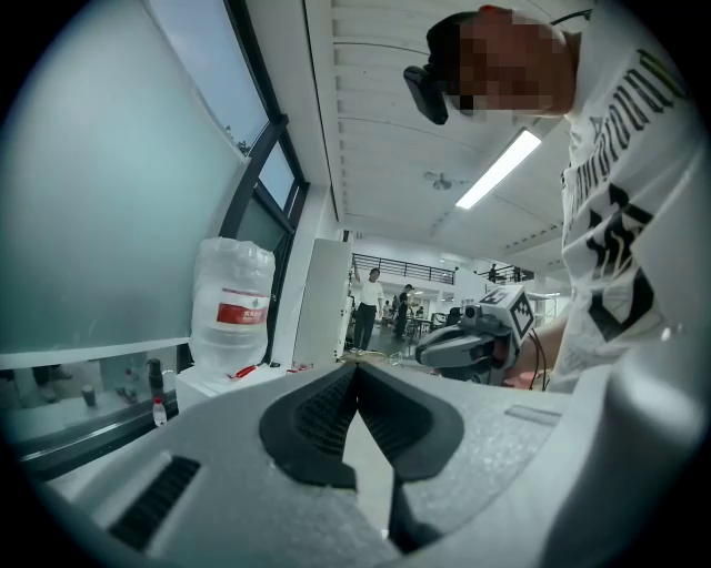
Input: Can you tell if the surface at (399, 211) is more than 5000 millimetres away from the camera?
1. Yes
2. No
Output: 2. No
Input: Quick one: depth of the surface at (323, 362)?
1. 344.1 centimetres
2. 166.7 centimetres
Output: 2. 166.7 centimetres
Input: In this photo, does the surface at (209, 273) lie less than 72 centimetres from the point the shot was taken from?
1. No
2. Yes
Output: 2. Yes
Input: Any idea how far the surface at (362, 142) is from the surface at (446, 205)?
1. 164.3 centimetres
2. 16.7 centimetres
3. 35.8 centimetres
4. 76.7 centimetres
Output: 1. 164.3 centimetres
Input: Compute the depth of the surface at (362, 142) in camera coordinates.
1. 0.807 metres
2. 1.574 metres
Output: 2. 1.574 metres
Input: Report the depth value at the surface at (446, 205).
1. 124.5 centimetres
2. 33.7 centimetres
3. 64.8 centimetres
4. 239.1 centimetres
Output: 4. 239.1 centimetres
